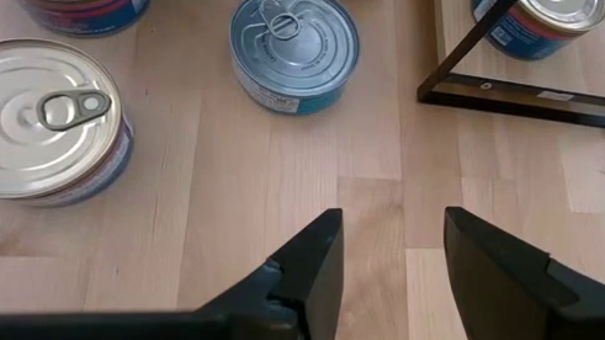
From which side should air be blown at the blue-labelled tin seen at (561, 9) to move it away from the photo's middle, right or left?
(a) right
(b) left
b

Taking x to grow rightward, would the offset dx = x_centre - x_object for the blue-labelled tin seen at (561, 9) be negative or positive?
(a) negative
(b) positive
a

